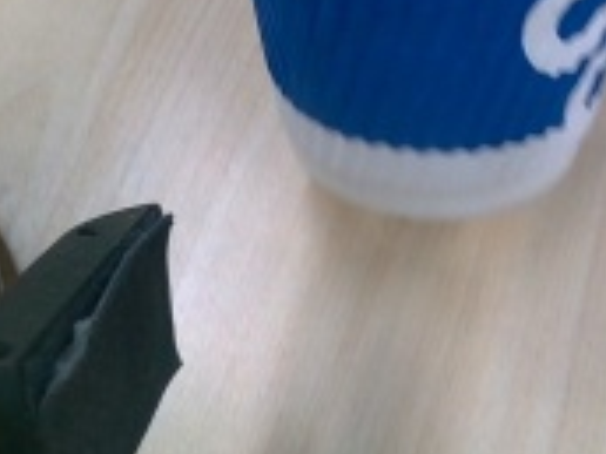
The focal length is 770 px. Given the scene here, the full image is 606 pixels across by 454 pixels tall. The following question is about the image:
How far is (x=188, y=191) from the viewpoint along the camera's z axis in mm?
169

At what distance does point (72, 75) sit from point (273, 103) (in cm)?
4.7

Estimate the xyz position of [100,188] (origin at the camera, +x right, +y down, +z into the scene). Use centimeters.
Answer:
(-4.3, -0.9, 17.0)

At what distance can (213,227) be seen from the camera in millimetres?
166

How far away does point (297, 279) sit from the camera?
16.1cm

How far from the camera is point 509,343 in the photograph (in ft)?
0.506

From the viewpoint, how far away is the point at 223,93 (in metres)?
0.179

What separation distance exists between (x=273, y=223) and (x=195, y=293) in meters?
0.022

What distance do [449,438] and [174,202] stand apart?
7.6cm

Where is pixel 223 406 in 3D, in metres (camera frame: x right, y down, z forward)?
(-0.015, 0.035, 0.152)

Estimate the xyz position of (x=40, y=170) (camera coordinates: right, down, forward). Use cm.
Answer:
(-5.7, -1.2, 17.2)

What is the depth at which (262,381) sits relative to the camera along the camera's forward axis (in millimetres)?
153

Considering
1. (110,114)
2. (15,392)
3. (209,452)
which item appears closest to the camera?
(15,392)

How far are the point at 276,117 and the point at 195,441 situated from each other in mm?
73

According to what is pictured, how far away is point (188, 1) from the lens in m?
0.189

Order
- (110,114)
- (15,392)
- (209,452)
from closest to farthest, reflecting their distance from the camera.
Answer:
1. (15,392)
2. (209,452)
3. (110,114)

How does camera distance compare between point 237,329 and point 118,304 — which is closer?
point 118,304

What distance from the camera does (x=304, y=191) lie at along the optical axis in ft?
0.554

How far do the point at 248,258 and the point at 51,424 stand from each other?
3.74 inches

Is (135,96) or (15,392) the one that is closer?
(15,392)

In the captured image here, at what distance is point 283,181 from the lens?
170 millimetres

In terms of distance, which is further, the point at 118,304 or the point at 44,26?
the point at 44,26
